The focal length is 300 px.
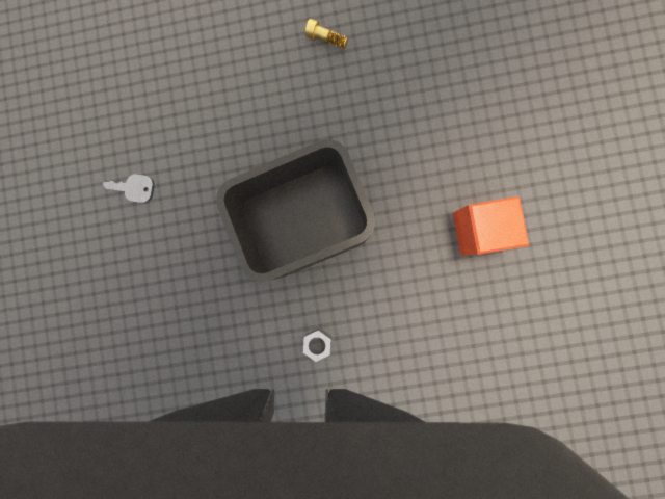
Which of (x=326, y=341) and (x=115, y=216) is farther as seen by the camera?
(x=115, y=216)

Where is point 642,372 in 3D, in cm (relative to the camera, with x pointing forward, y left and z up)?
(21.0, -21.8, -8.6)

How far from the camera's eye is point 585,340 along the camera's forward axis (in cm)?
21.3

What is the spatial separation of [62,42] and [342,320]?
1.063ft

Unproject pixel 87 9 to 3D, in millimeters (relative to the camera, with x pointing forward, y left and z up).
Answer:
(248, 203, 199)

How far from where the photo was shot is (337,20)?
0.235 metres

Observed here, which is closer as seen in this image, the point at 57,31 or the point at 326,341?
the point at 326,341

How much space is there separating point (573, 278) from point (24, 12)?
487mm

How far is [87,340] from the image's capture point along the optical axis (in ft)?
0.772

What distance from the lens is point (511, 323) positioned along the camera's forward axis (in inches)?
8.53

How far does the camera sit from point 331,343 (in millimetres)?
224

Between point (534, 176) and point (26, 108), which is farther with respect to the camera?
point (26, 108)

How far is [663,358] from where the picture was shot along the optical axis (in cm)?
20.9

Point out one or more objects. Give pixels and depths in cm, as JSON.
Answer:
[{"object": "block", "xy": [490, 227], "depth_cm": 18.9}, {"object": "tray", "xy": [295, 211], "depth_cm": 22.7}, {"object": "key", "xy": [134, 187], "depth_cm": 23.6}, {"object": "nut", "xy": [314, 352], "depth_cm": 21.7}, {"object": "bolt", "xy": [324, 34], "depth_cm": 22.5}]

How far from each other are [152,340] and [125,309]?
0.033 m

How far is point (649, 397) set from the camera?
0.209 meters

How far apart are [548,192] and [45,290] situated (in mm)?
396

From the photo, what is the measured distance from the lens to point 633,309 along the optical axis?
8.35 inches
